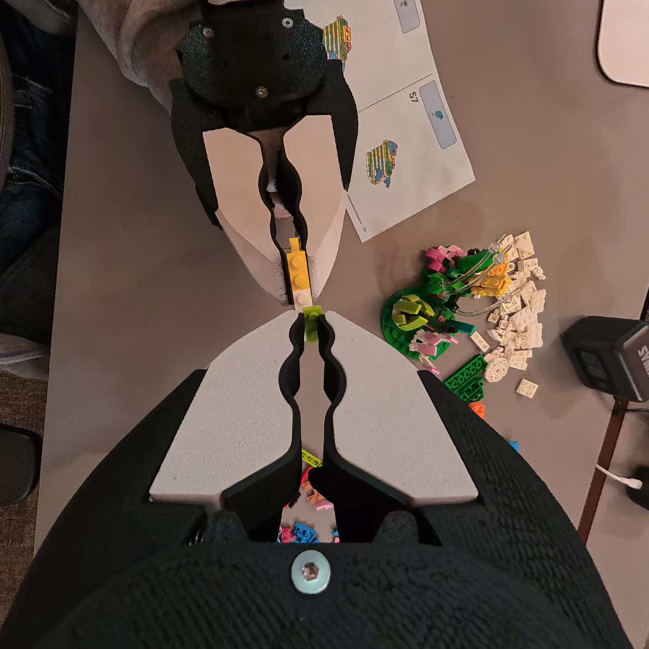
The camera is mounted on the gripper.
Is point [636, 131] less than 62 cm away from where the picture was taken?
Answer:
yes
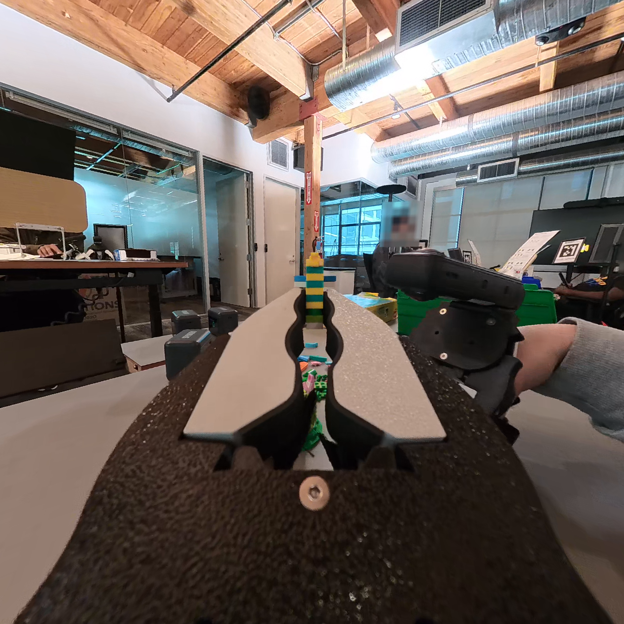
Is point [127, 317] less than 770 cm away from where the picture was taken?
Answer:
yes
